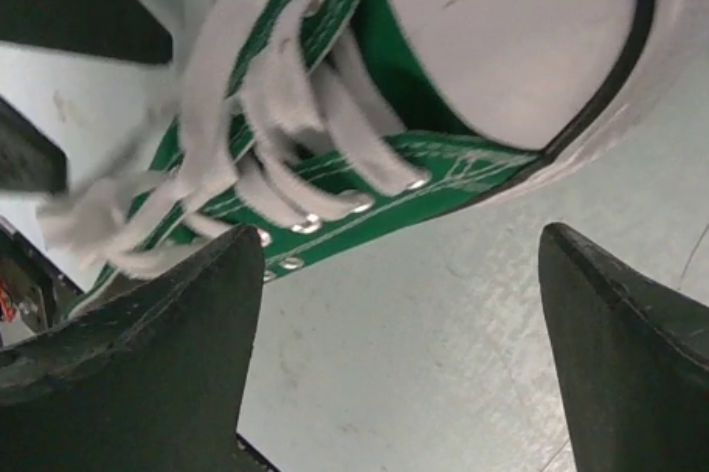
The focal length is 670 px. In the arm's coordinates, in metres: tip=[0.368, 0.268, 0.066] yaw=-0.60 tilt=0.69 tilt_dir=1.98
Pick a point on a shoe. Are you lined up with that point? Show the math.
Shoe: at (466, 10)
Going straight down, the gripper lands at: (431, 205)
Gap right in the image ≈ 0.005 m
Gap up in the image ≈ 0.047 m
Image right, in the arm's axes = (cos(yaw), sin(yaw)) = (cos(-0.60), sin(-0.60)) = (0.825, -0.565)
Image up, in the arm's axes = (-sin(yaw), cos(yaw)) = (0.565, 0.825)
Move = gap right · image right + gap up · image up = 0.005 · (0.825, -0.565) + 0.047 · (0.565, 0.825) = (0.031, 0.036) m
Goal = tip + move = (0.368, 0.268) + (0.031, 0.036) = (0.399, 0.304) m
Distance to move = √(0.031² + 0.036²) = 0.048 m
Lined up (within 0.02 m)? 0.048 ≥ 0.02, so no
